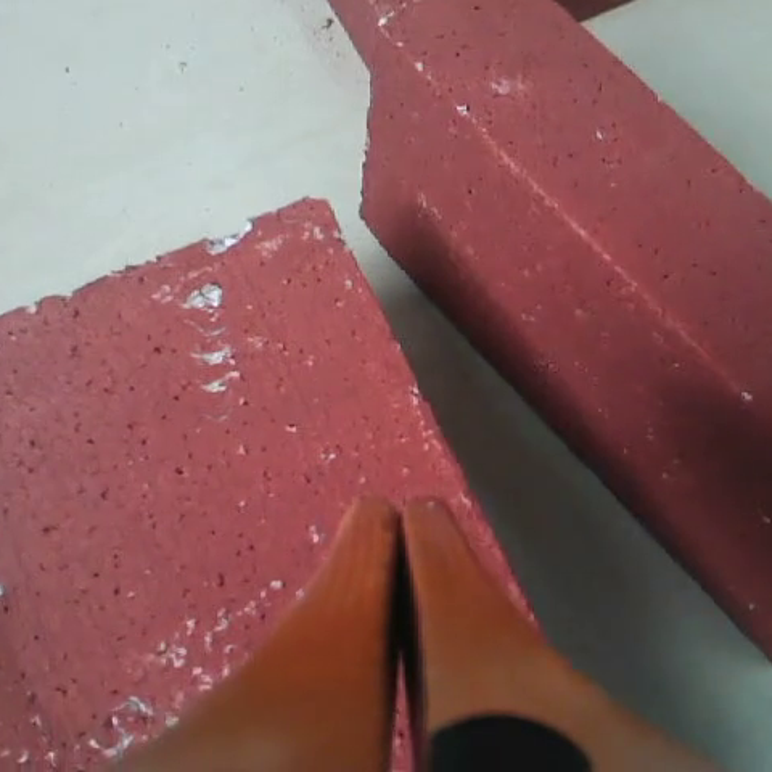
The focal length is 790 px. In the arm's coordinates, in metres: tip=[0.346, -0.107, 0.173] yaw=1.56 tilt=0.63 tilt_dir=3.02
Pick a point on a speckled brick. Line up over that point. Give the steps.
Speckled brick: pixel (185, 467)
Spot straight below the gripper: (352, 564)
Error right in the picture ≈ -0.048 m
Error up in the picture ≈ 0.023 m
Picture right, in the arm's axes = (cos(yaw), sin(yaw)) = (cos(1.56), sin(1.56)) = (0.011, 1.000)
Picture up, in the arm's axes = (-sin(yaw), cos(yaw)) = (-1.000, 0.011)
Move = error right × picture right + error up × picture up = -0.048 × (0.011, 1.000) + 0.023 × (-1.000, 0.011) = (-0.024, -0.048) m
Target = tip + move = (0.346, -0.107) + (-0.024, -0.048) = (0.322, -0.155) m
Distance to move = √((-0.024)² + (-0.048)²) = 0.054 m
Lined up before moving (within 0.02 m)? 0.054 ≥ 0.02, so no
